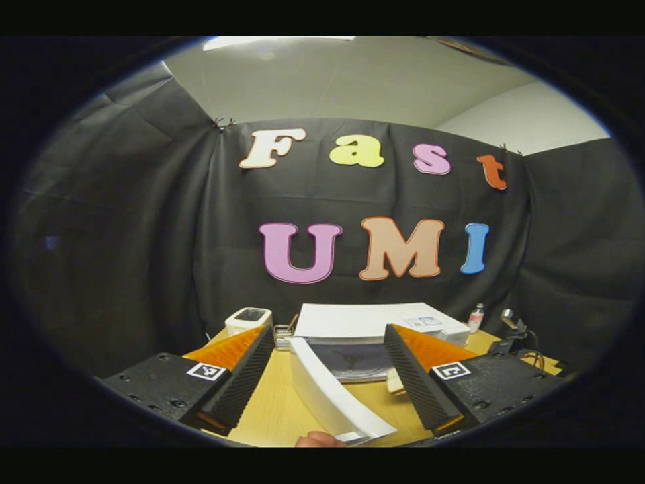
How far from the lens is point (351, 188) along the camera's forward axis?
73.7 cm

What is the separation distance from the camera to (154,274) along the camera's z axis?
580 mm

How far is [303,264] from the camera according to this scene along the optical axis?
2.476 ft

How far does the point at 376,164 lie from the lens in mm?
726

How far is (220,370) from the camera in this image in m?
0.07

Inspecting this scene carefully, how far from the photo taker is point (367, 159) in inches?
28.61

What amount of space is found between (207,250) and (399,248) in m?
0.73

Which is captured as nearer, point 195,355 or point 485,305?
point 195,355

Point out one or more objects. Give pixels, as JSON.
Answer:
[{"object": "white microwave", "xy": [371, 321]}, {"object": "white box", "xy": [248, 320]}]

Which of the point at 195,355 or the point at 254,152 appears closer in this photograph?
the point at 195,355

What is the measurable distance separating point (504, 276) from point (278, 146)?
115.9cm

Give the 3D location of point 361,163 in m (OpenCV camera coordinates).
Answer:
(0.141, -0.329, 0.728)

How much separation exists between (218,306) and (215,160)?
2.243ft

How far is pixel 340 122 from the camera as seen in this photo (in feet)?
2.40

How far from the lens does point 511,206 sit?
2.306 feet

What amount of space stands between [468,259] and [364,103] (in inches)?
47.62

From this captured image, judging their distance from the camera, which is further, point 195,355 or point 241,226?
point 241,226

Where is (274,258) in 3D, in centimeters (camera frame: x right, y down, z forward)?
(-17.4, 6.7, 75.8)
